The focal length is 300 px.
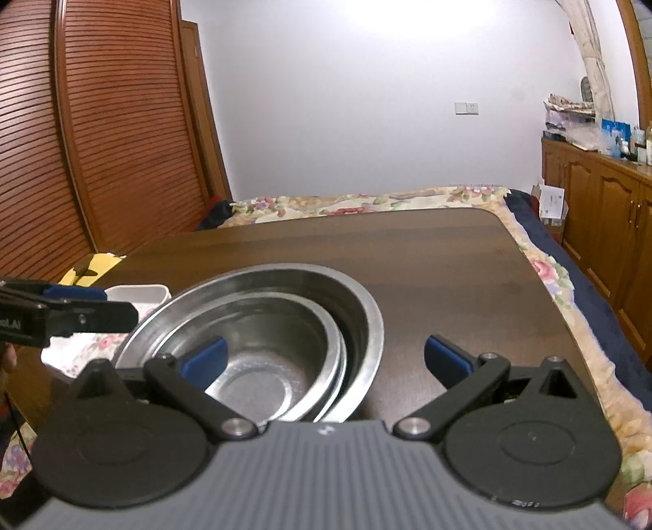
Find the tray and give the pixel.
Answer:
[139, 294]

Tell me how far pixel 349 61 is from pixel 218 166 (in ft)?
4.396

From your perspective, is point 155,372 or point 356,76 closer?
point 155,372

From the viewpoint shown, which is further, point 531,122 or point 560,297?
point 531,122

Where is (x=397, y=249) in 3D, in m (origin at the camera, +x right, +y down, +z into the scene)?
(0.081, -0.020, 0.345)

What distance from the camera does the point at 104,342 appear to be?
232 millimetres

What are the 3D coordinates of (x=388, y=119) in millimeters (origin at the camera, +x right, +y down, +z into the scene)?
(434, -1057, 1953)

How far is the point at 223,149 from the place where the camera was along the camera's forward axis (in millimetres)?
2362

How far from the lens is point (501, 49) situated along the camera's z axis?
1.451 m

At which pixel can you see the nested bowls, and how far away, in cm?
[261,326], 18.8 cm

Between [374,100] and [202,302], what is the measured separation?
84.44 inches

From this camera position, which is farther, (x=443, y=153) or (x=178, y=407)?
(x=443, y=153)

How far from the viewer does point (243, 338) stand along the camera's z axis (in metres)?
0.190

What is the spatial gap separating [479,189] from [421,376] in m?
1.365

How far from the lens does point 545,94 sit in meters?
1.494

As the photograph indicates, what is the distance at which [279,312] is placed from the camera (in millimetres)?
182

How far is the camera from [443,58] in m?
1.624

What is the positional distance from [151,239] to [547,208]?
2267 mm

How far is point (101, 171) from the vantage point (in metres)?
0.832
